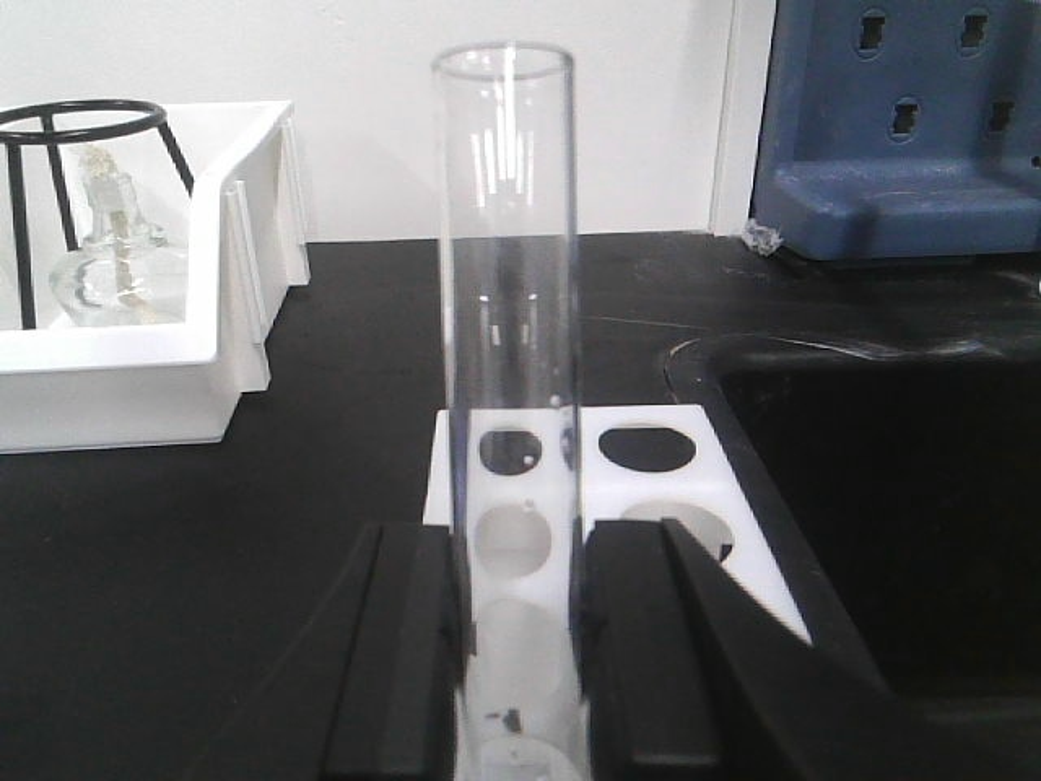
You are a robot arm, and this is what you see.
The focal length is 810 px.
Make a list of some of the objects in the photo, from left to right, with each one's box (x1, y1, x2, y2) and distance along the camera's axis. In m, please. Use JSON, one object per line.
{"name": "white rack with holes", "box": [0, 103, 309, 452], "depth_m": 0.361}
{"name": "white plastic tray", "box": [423, 405, 810, 781], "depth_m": 0.111}
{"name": "white rack with holes", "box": [425, 405, 810, 641], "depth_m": 0.177}

